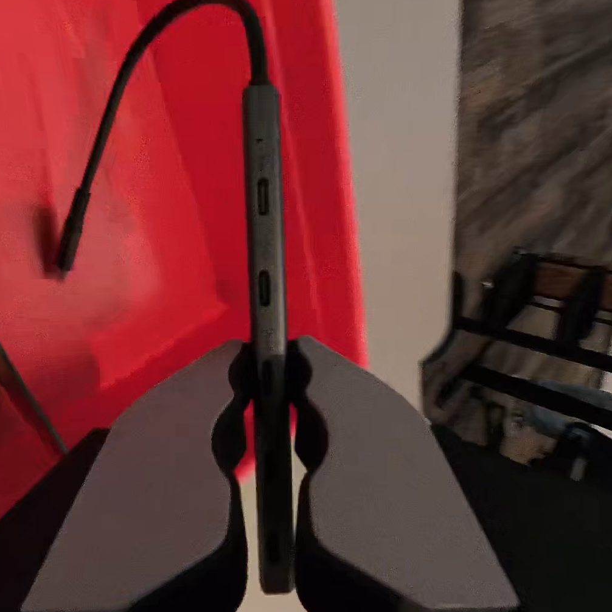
- Given the spot at x=544, y=552 and the spot at x=325, y=127, return the one farther from the camera.
- The spot at x=325, y=127.
- Can you see whether the spot at x=153, y=609 or the spot at x=526, y=155 is farther from the camera?
- The spot at x=526, y=155.
- I want to know how far the spot at x=325, y=127 is from the spot at x=354, y=189.
- 181 mm.
- Would you say the spot at x=120, y=143 lies more than 200 mm from where the camera is? Answer yes or no.
- Yes.
- Which has more distance from the camera: the spot at x=375, y=485 or the spot at x=354, y=189?
- The spot at x=354, y=189.
- Between the spot at x=153, y=609 and the spot at x=526, y=155, what's the distance?
- 2583 mm.
